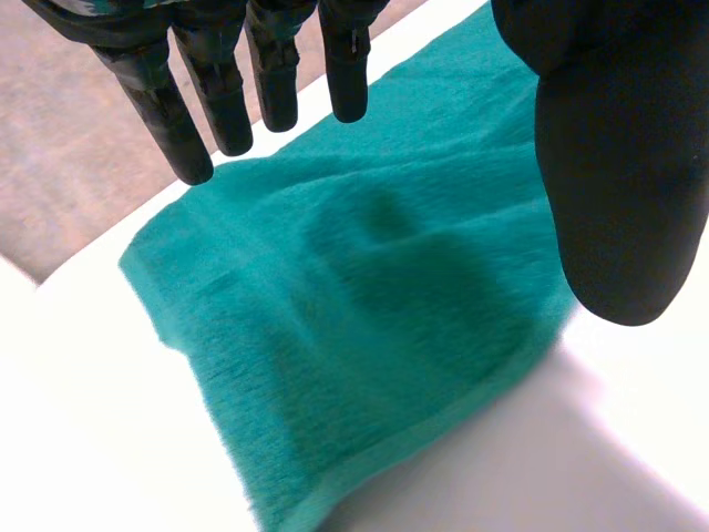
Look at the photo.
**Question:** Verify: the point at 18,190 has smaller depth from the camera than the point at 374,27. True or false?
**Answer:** true

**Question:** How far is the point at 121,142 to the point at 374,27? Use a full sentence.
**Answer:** In the real scene, the point at 121,142 and the point at 374,27 are separated by 43.4 centimetres, point to point.

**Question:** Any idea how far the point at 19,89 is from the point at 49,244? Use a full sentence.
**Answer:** The 3D distance between the point at 19,89 and the point at 49,244 comes to 21.3 centimetres.

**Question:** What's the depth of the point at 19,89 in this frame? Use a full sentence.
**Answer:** The estimated depth of the point at 19,89 from the camera is 55.9 centimetres.

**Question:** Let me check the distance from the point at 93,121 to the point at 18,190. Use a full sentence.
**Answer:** The point at 93,121 and the point at 18,190 sit about 14.1 centimetres from each other.

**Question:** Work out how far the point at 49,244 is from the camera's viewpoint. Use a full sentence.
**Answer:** The distance between the lens and the point at 49,244 is 64.0 centimetres.

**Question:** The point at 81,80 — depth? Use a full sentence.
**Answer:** Looking through the camera, the point at 81,80 is about 57.9 centimetres away.

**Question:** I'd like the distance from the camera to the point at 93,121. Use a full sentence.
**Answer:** In this image, the depth of the point at 93,121 is roughly 60.3 centimetres.

